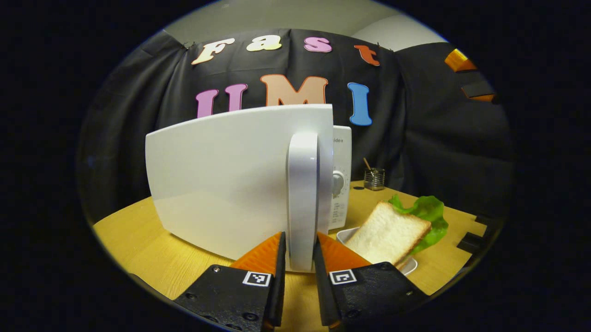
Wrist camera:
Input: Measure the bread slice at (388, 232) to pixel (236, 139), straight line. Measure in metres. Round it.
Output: around 0.22m
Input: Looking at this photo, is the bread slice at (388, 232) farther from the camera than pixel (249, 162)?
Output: yes
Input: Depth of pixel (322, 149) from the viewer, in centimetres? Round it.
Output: around 12cm
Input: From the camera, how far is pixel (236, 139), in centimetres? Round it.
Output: around 12cm
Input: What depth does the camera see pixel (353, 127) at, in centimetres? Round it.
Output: around 74cm
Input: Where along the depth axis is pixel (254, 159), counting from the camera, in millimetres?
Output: around 125mm
